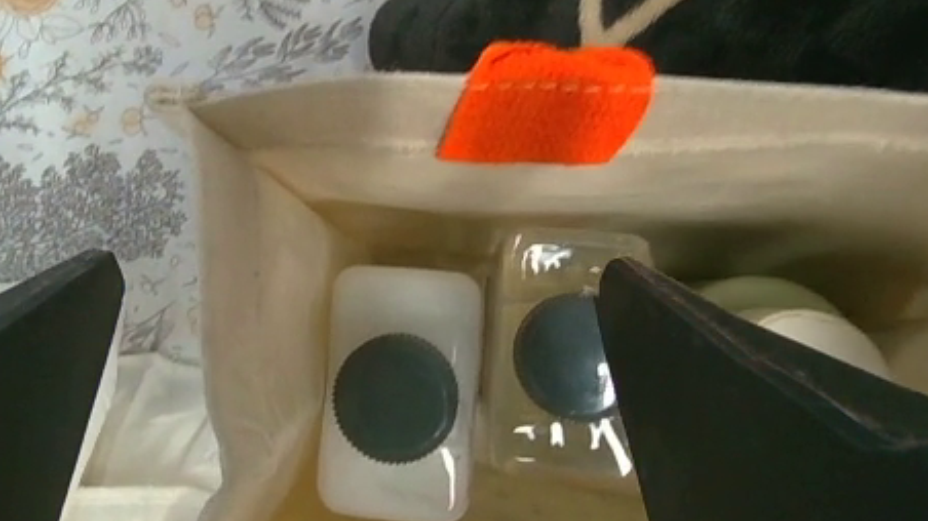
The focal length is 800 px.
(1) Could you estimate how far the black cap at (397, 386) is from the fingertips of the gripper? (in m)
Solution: About 0.083 meters
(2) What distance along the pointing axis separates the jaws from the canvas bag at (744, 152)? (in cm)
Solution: About 3.5 centimeters
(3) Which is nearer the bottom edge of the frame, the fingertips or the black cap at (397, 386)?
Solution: The black cap at (397, 386)
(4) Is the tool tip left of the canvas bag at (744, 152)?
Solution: Yep
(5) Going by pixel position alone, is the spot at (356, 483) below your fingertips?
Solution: Yep
